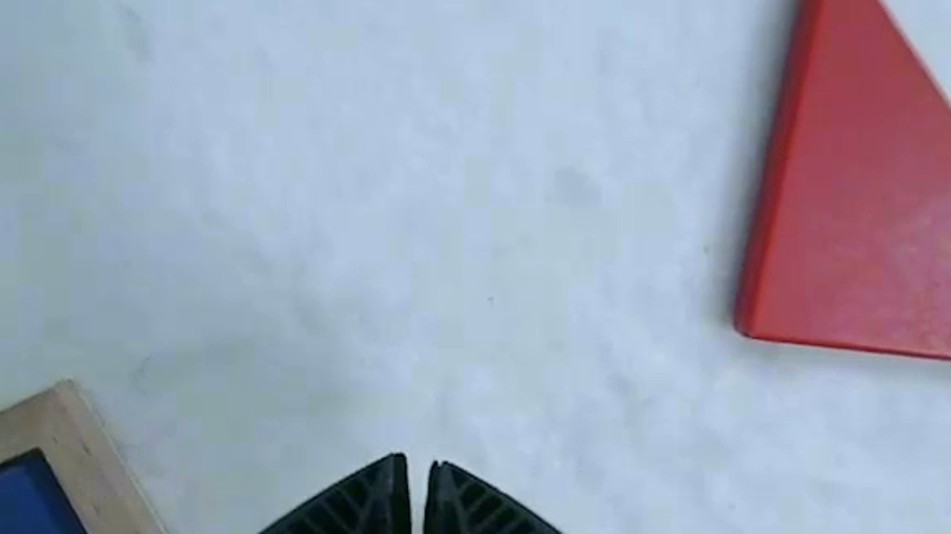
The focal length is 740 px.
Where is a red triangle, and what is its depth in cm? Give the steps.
Location: (855, 254)
Edges: (848, 346), (883, 9)
Size in the image = sqrt((883 - 848)^2 + (346 - 9)^2) = 339 px
Real size: about 5.4 cm
Depth = focal length * real size / size in the image = 740 * 5.4 / 339 = 11.8 cm
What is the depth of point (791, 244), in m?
0.13
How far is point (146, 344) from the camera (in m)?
0.16
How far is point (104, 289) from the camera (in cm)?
15.3
